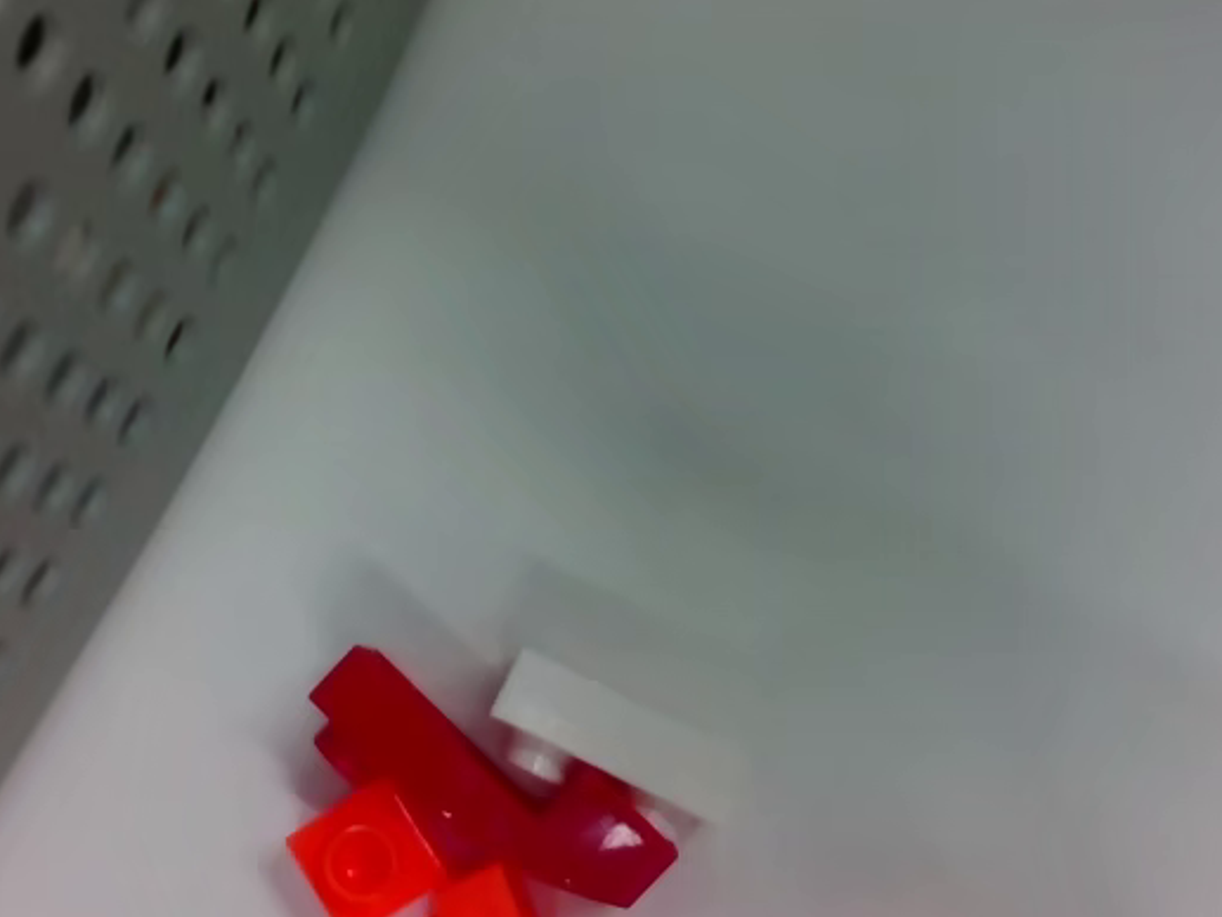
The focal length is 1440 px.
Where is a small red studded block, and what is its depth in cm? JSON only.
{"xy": [362, 856], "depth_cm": 17.9}
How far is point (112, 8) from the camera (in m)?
0.12
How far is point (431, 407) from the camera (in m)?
0.20
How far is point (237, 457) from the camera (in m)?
0.20
